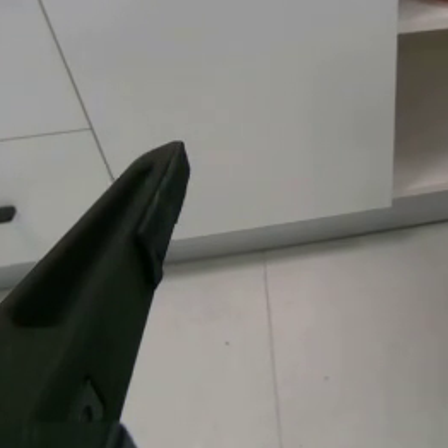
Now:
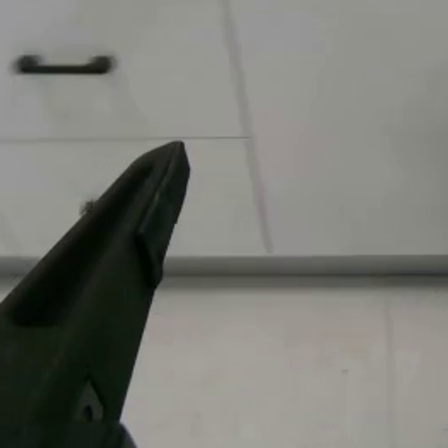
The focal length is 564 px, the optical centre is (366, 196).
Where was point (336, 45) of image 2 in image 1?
[153, 27]
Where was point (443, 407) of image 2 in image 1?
[322, 363]
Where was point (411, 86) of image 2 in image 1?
[234, 59]
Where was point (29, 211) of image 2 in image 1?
out of view
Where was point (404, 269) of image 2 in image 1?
[279, 245]
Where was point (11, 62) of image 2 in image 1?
out of view
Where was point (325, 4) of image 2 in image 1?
out of view
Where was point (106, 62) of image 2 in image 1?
out of view
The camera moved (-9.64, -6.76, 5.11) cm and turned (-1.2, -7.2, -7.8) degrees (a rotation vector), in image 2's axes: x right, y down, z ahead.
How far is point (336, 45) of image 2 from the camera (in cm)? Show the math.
In image 1: (153, 27)
Lens distortion: small
With the camera's turn undone = (153, 27) rotated by (1.2, 7.2, 7.8) degrees = (254, -2)
Shift in x = 254 - 336 = -82 px
Pixels from centre = 254 - 366 = -112 px
Depth = (focal length * move right - pixels from centre * move ahead) / shift = (564 * (-9.64) - (-112) * 5.11) / (-82) = (-5436.96 - (-572.32)) / (-82) = -4864.64 / (-82) = 59.3 cm
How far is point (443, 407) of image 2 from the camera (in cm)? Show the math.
In image 1: (322, 363)
Lens distortion: small
With the camera's turn undone = (322, 363) rotated by (1.2, 7.2, 7.8) degrees = (372, 347)
Shift in x = 372 - 443 = -71 px
Pixels from centre = 372 - 366 = 6 px
Depth = (focal length * move right - pixels from centre * move ahead) / shift = (564 * (-9.64) - 6 * 5.11) / (-71) = (-5436.96 - 30.66) / (-71) = -5467.62 / (-71) = 77.0 cm
